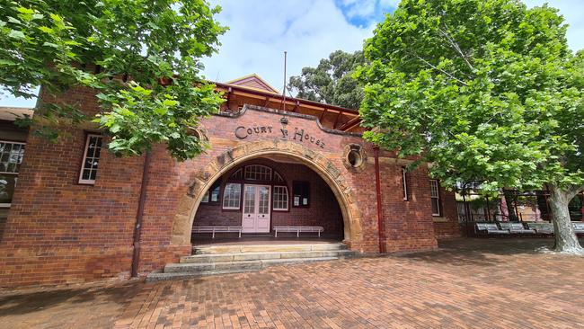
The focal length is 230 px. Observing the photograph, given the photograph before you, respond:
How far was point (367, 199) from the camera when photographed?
8367mm

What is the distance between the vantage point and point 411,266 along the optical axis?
6.48 metres

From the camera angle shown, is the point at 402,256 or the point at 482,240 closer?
the point at 402,256

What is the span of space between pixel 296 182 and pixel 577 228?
17028 mm

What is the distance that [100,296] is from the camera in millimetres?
4453

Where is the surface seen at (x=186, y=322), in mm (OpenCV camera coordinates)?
(-1576, 2354, 3395)

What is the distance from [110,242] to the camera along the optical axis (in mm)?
5477

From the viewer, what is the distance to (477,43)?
7.62 meters

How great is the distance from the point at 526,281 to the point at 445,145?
365 cm

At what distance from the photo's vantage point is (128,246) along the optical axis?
558 cm

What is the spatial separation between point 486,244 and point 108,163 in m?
14.6

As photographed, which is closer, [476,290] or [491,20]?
[476,290]

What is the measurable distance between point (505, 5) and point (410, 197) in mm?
6919

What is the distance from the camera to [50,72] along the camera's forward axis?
3.70 metres

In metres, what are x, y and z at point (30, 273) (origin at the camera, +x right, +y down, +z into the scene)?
(-5.61, 2.35, 4.89)

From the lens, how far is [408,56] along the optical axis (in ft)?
26.7

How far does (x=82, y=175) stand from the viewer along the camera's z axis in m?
5.73

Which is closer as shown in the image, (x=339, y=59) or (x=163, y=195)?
(x=163, y=195)

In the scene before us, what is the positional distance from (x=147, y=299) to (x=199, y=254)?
203 cm

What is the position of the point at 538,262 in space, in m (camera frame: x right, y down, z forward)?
(7.47, 2.95, 6.89)

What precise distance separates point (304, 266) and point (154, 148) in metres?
5.30

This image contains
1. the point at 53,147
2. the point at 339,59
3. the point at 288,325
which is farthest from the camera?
the point at 339,59

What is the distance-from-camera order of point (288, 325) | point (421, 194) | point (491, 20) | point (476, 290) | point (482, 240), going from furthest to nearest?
1. point (482, 240)
2. point (421, 194)
3. point (491, 20)
4. point (476, 290)
5. point (288, 325)
